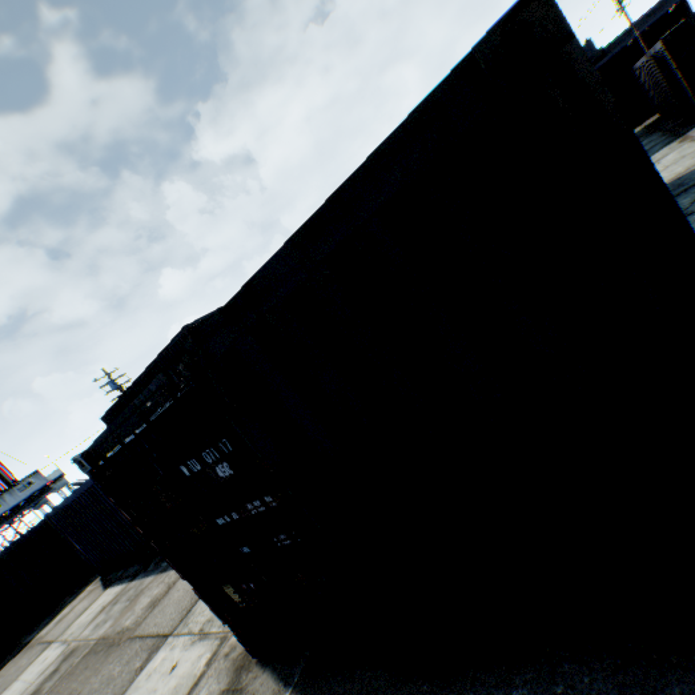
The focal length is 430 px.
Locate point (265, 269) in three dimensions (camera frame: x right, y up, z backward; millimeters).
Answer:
(-431, 409, -2259)

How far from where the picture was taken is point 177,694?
5.12m

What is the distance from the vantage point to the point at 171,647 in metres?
6.39

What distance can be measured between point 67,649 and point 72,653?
84 cm

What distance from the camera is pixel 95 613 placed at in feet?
37.2

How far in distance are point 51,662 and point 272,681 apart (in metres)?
9.67

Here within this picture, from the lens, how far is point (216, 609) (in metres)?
4.66

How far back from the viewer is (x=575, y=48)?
53.3 inches

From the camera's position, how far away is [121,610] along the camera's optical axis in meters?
9.88

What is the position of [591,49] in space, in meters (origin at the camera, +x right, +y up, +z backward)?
(28.42, 34.62, -51.43)

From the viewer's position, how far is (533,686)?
8.41 feet

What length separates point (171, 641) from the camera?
21.6 feet

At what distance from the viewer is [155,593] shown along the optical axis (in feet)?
30.7

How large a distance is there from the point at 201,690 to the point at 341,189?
5852 mm

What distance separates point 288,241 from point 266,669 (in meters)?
4.62

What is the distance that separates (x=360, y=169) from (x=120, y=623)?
11145 millimetres

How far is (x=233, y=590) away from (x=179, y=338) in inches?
673

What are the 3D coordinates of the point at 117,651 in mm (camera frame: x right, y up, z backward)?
(-4316, -5701, -7719)
